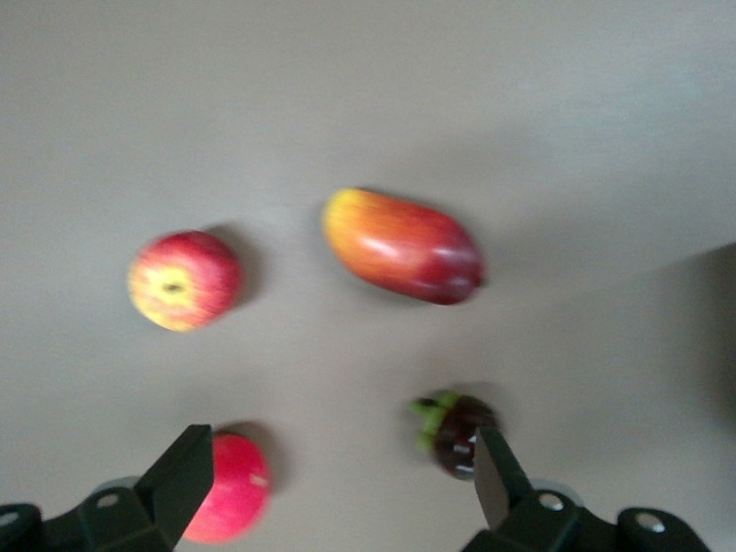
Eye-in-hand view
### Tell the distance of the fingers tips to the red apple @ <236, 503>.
0.216 m.

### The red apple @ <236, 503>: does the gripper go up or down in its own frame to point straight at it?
Down.

